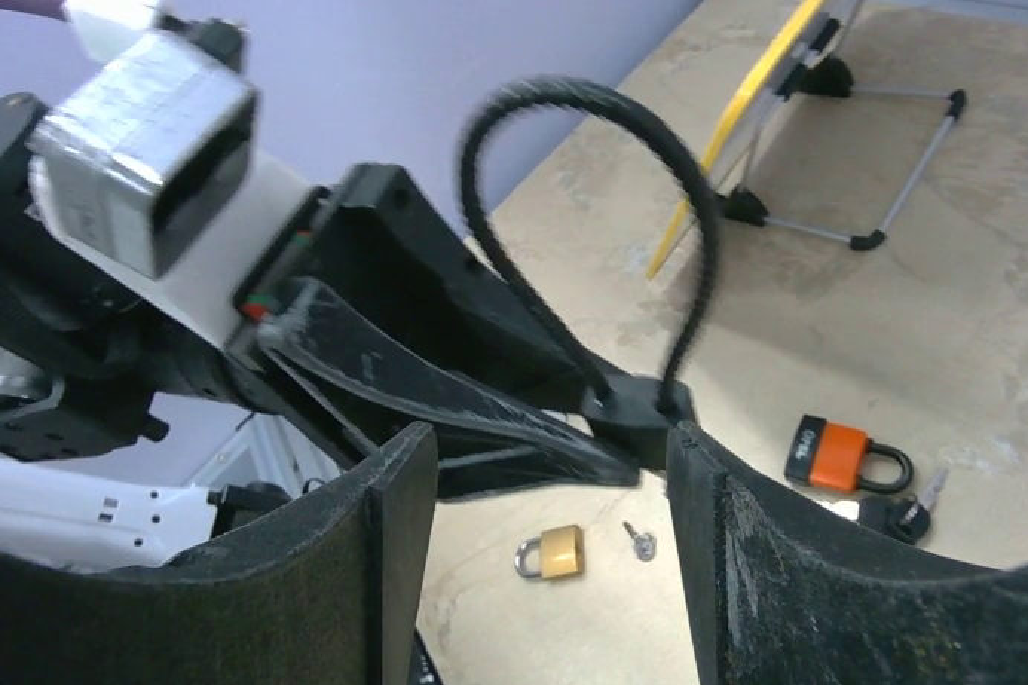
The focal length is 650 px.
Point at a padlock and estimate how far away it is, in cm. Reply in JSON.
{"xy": [832, 446], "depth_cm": 41.2}
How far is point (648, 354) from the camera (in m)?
0.546
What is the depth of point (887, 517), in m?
0.388
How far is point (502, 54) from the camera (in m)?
0.696
